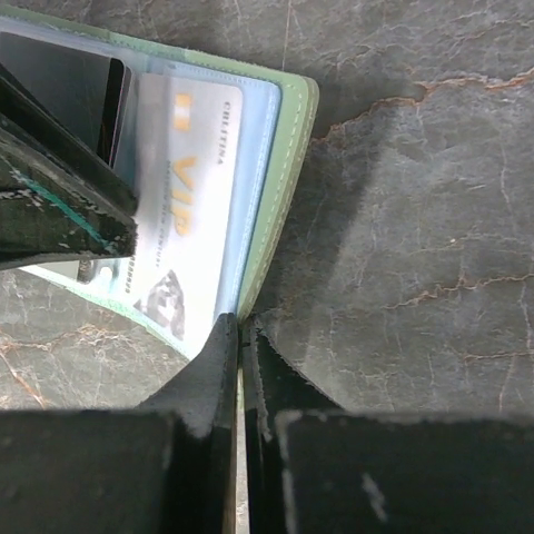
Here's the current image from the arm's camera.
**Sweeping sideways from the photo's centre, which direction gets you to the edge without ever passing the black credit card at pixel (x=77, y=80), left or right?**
Right.

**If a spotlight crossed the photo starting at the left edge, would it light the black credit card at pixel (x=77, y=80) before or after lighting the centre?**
Before.

